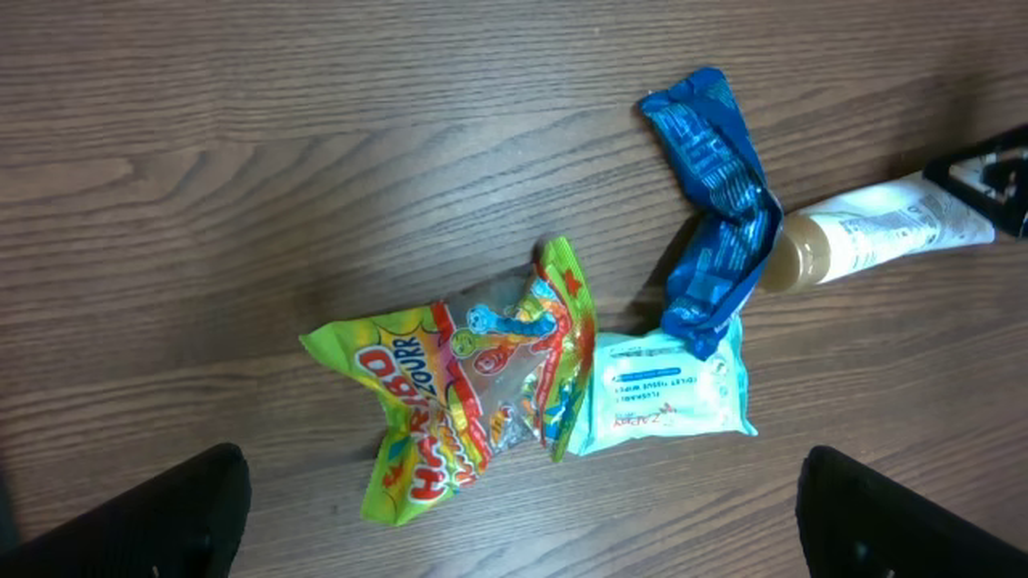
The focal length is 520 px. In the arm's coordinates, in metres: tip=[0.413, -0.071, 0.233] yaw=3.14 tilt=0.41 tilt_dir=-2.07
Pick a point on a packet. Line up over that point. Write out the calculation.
Packet: at (662, 394)
Where the gripper would land: (442, 313)
Gap right in the picture ≈ 0.139 m
Gap up in the picture ≈ -0.055 m
Picture right, in the arm's axes = (cos(yaw), sin(yaw)) = (cos(3.14), sin(3.14)) = (-1.000, 0.002)
Picture up, in the arm's axes = (-sin(yaw), cos(yaw)) = (-0.002, -1.000)
Move = gap right * picture right + gap up * picture up = 0.139 * (-1.000, 0.002) + (-0.055) * (-0.002, -1.000) = (-0.139, 0.055) m
New position = tip + move = (0.413, -0.071) + (-0.139, 0.055) = (0.274, -0.016) m
Length of the move = sqrt((-0.139)^2 + 0.055^2) = 0.149 m
Lined up already (within 0.02 m)? 0.149 >= 0.02, so no
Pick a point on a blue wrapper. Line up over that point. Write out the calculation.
Blue wrapper: at (694, 114)
Where the gripper would land: (442, 313)
Gap right in the picture ≈ 0.153 m
Gap up in the picture ≈ 0.118 m
Picture right, in the arm's axes = (cos(yaw), sin(yaw)) = (cos(3.14), sin(3.14)) = (-1.000, 0.002)
Picture up, in the arm's axes = (-sin(yaw), cos(yaw)) = (-0.002, -1.000)
Move = gap right * picture right + gap up * picture up = 0.153 * (-1.000, 0.002) + 0.118 * (-0.002, -1.000) = (-0.153, -0.118) m
New position = tip + move = (0.413, -0.071) + (-0.153, -0.118) = (0.260, -0.189) m
Length of the move = sqrt((-0.153)^2 + (-0.118)^2) = 0.193 m
Lined up already (within 0.02 m)? 0.193 >= 0.02, so no
